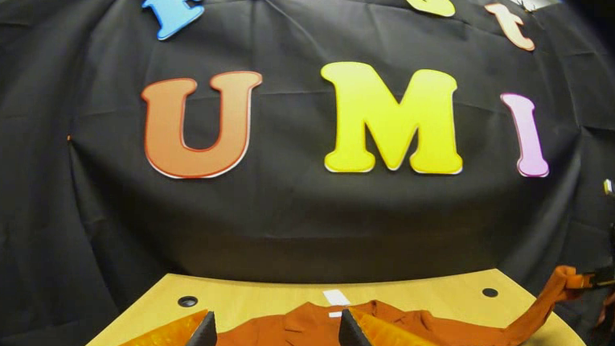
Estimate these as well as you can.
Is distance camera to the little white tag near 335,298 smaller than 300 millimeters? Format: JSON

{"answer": false}

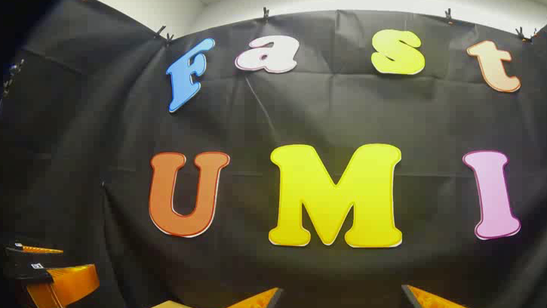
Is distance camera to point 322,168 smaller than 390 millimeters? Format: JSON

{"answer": false}

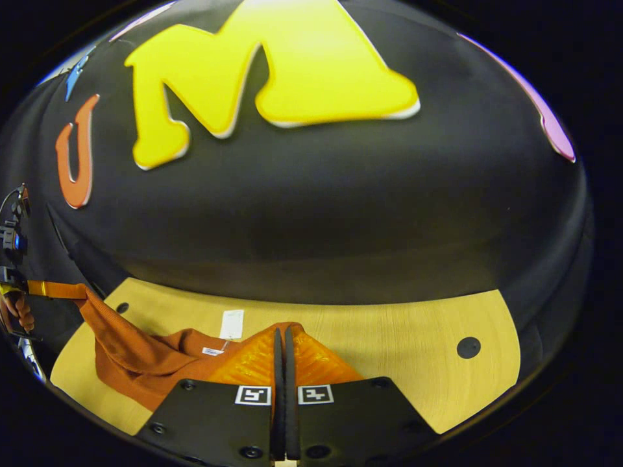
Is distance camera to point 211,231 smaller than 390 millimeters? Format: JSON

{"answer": true}

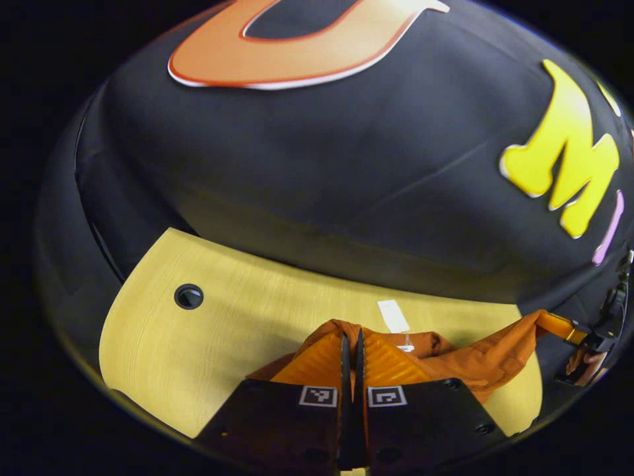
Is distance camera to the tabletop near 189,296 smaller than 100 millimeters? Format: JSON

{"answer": false}

